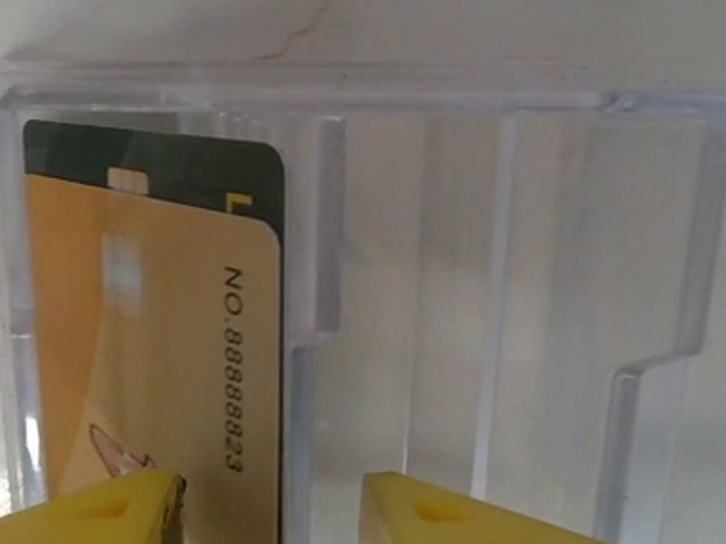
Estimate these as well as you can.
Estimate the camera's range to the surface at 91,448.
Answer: 103 mm
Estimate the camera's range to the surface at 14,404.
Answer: 124 mm
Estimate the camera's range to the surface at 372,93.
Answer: 118 mm
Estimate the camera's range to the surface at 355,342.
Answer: 129 mm
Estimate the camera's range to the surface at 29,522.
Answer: 73 mm
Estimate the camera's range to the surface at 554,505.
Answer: 143 mm
